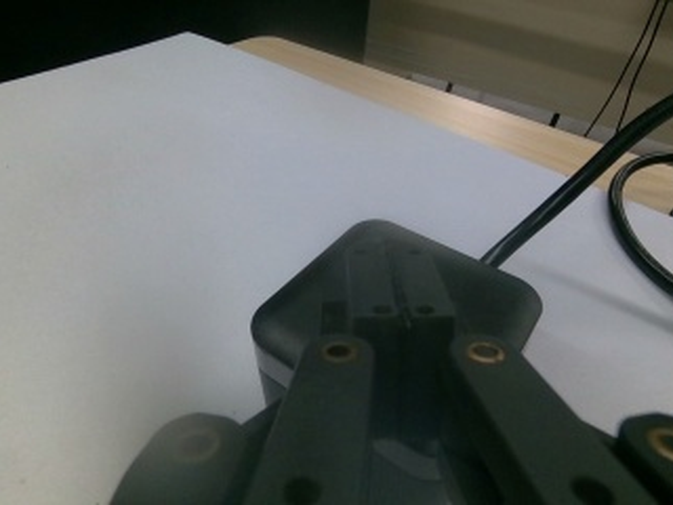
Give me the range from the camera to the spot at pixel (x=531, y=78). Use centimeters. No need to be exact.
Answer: Roughly 129 cm.
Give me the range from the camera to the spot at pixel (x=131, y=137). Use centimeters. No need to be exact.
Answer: Roughly 30 cm.
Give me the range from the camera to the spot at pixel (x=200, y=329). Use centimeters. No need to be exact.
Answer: Roughly 18 cm.
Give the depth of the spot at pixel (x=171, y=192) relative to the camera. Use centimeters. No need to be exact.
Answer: Roughly 26 cm.
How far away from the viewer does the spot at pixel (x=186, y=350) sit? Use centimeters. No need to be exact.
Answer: Roughly 18 cm.
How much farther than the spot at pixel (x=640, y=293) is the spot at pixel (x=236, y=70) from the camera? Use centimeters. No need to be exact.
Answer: Roughly 20 cm.
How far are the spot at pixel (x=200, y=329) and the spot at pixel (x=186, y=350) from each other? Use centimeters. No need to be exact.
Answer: Roughly 1 cm.
